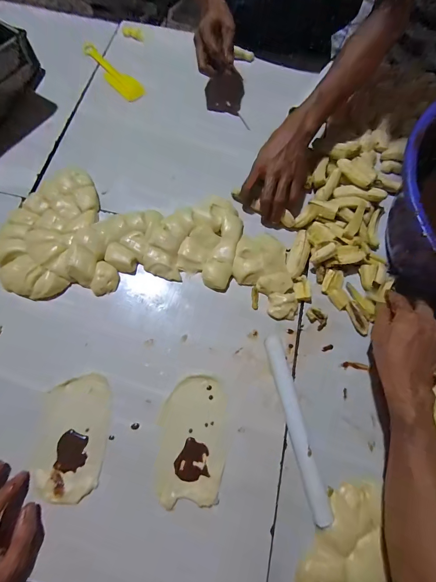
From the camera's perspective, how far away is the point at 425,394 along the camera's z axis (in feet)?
1.095

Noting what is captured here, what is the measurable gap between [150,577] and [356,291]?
473 mm

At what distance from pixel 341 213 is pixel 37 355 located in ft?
1.936

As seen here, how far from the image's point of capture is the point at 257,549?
362 millimetres

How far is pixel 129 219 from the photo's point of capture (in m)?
0.472

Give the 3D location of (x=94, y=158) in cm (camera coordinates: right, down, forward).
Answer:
(-23.4, -25.2, 54.2)

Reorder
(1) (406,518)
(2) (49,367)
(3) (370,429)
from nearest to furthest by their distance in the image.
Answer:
(1) (406,518)
(3) (370,429)
(2) (49,367)

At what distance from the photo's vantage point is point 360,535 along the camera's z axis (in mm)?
353

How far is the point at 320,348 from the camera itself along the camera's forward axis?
0.439m

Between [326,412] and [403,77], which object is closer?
[326,412]

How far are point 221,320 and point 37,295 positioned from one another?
28.2 centimetres

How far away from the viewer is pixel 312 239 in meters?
0.470

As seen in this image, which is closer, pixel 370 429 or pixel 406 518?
pixel 406 518

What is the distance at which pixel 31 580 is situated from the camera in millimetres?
314

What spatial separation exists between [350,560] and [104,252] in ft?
1.724

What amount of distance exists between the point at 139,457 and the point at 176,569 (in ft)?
0.447

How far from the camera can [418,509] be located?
297mm

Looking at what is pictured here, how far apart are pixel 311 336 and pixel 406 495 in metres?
0.210

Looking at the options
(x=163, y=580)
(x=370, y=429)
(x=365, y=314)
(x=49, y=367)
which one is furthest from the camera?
(x=49, y=367)

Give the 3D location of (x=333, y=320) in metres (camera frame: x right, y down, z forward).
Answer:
(0.181, 0.046, 0.449)

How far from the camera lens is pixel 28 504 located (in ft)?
1.124

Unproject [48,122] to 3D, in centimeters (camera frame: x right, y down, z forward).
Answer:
(-34.8, -34.6, 58.9)
